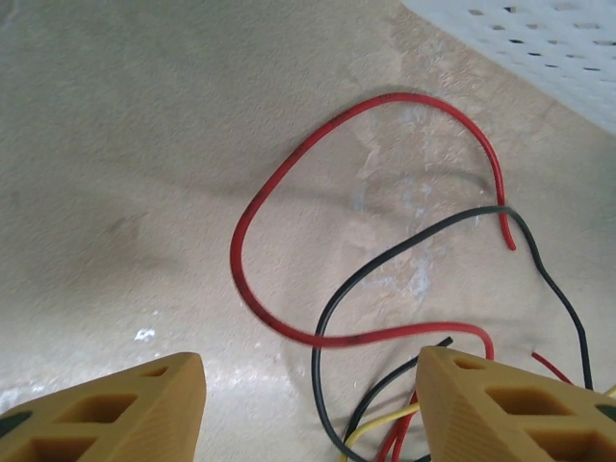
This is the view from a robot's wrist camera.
proximity winner the spot at pixel <49, 409> vs the spot at pixel <588, 293> - the spot at pixel <49, 409>
estimated depth of the spot at pixel <225, 434> - 141 mm
the spot at pixel <407, 258> distance from the spot at pixel <588, 293> - 163 mm
the spot at pixel <278, 181> range from camera - 131 mm
Euclidean the spot at pixel <49, 409>–the spot at pixel <278, 181> - 89 mm
depth at the spot at pixel <407, 258> - 165 mm
range to the spot at pixel <316, 421> - 160 mm
